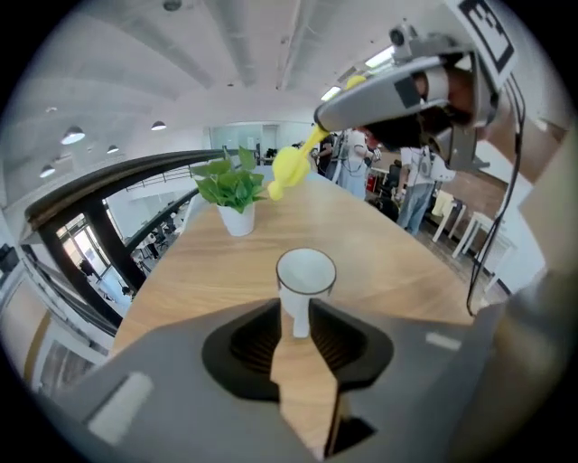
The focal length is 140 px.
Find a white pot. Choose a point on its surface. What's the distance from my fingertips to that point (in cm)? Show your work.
Where the fingertips would meet: at (301, 294), depth ≈ 11.0 cm
White pot: at (237, 221), depth ≈ 35.7 cm
Ahead = object depth - fingertip depth = 35.7 - 11.0 = 24.7 cm
Right of the fingertips ≈ -15.6 cm
Down from the fingertips ≈ -8.2 cm
Total distance = √(ahead² + right² + down²) = √(24.7² + (-15.6)² + (-8.2)²) = 30.3 cm
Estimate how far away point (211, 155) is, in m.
0.86
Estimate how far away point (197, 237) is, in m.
0.37
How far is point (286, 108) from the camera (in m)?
4.06
